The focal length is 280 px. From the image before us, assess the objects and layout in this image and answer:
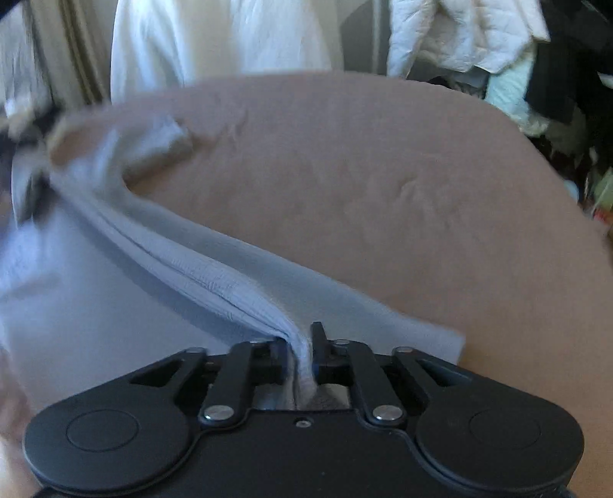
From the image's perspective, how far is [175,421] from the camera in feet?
0.164

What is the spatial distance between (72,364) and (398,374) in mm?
204

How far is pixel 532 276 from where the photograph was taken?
0.199 metres

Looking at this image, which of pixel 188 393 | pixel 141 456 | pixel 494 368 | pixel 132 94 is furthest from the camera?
pixel 132 94

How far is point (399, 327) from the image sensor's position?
15.6 cm

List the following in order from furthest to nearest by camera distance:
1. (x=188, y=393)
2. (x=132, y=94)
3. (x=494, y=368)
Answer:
1. (x=132, y=94)
2. (x=494, y=368)
3. (x=188, y=393)

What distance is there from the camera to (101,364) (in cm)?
14.1

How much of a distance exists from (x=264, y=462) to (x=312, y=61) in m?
1.014

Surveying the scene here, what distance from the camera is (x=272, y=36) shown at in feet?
2.210

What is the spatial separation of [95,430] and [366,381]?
0.069m

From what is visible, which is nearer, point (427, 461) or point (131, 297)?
point (427, 461)

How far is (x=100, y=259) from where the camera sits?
18.3 centimetres

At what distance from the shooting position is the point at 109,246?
18.7 cm

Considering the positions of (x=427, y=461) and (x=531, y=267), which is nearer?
(x=427, y=461)

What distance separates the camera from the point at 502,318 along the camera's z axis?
180 mm

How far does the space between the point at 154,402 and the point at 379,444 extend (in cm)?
5.3

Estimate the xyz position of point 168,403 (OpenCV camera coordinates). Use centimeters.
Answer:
(-3.2, 3.2, 5.6)

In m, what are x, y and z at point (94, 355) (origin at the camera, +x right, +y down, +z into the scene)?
(-0.141, 0.058, 0.144)

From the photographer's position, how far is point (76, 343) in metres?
0.148

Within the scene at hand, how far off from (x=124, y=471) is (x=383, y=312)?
0.153 metres

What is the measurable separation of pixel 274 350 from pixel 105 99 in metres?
1.451

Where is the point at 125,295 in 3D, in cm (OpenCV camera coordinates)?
(-12.3, 1.8, 16.7)

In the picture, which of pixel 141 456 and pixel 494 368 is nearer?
pixel 141 456
